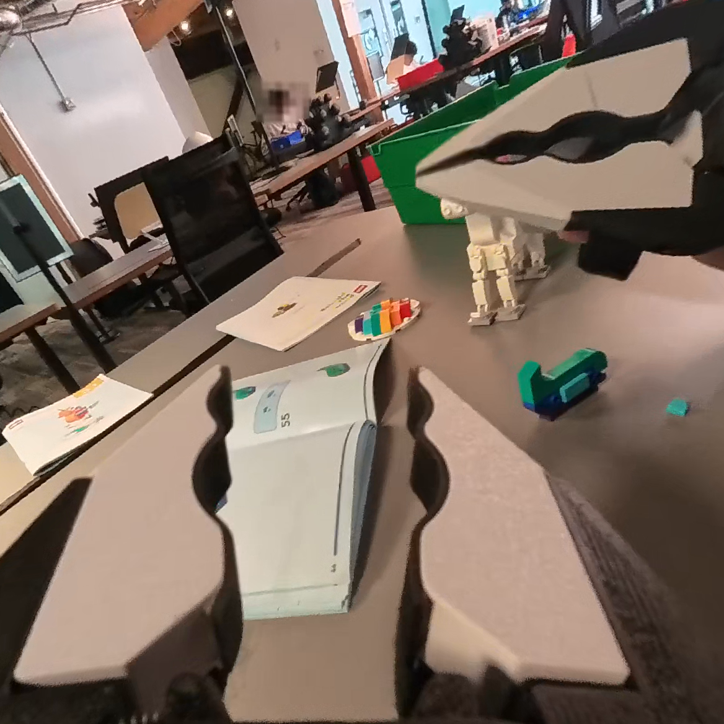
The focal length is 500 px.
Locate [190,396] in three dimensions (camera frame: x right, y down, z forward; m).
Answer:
(-0.041, 0.009, 0.114)

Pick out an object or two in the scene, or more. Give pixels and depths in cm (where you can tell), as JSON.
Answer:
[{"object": "green bin", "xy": [411, 176]}, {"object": "grey table", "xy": [697, 470], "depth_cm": 20.3}, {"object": "open instruction booklet", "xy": [304, 483], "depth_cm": 25.5}]

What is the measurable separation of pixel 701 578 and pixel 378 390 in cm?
21.0

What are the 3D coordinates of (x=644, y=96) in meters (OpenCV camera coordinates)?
(0.103, -0.095, 0.209)

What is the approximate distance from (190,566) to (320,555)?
15.7 cm

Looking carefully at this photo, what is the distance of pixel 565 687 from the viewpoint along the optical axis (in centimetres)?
5.8

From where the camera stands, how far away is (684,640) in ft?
0.213

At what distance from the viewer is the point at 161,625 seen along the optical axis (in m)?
0.061

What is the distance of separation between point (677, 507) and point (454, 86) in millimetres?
4728

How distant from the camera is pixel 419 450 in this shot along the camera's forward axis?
106 mm

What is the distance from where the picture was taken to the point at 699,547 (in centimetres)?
17.4

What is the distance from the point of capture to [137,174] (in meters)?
2.438

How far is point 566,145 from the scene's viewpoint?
23.7 centimetres

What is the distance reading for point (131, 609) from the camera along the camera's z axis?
6.3 centimetres
